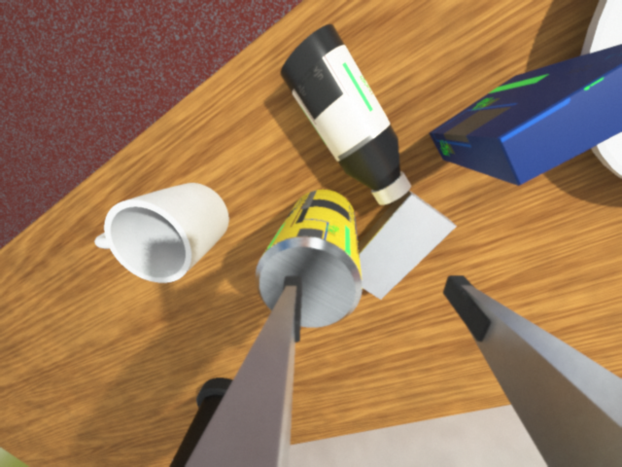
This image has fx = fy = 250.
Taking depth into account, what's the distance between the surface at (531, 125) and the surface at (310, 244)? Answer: 0.117m
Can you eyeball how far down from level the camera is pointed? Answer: 65°
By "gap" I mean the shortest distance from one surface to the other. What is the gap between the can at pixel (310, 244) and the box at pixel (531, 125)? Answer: 0.089m
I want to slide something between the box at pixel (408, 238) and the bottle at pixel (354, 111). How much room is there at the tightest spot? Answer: 0.008m
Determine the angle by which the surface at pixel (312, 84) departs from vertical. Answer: 71°
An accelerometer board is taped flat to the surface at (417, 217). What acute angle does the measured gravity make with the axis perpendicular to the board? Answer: 0°
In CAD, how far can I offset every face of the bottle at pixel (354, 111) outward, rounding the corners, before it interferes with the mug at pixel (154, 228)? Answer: 0.123m
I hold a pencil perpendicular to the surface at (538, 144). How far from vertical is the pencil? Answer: 0°
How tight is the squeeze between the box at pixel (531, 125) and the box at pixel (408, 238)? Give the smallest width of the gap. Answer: 0.037m
